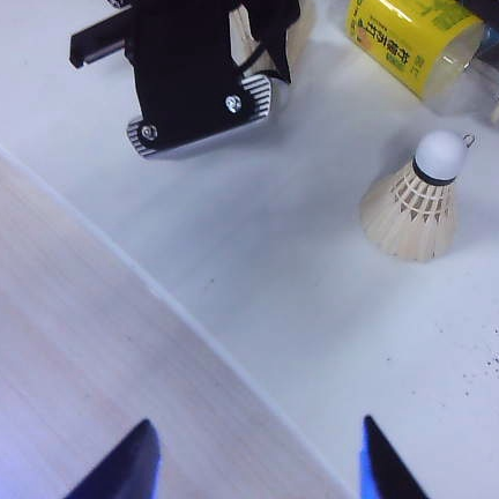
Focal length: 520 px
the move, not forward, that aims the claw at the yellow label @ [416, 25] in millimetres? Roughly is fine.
74 mm right, 6 mm up
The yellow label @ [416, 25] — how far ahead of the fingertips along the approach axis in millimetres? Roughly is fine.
319 mm
